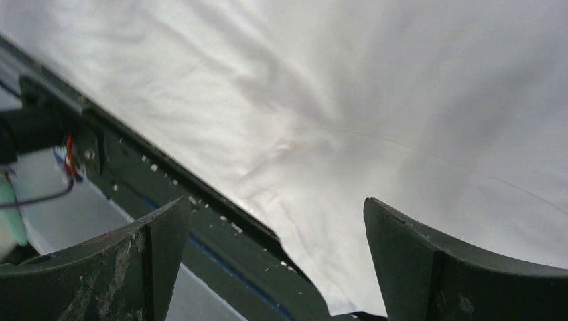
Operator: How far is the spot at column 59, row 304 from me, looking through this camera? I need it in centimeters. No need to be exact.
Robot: 6
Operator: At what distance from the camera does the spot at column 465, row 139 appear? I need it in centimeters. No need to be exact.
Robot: 16
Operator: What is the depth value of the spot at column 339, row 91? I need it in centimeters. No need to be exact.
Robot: 18
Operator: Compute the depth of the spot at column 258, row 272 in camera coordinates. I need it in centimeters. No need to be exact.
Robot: 30
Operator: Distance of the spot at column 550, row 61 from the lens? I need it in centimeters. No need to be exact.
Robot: 13
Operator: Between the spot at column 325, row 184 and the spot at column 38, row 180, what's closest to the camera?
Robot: spot at column 325, row 184
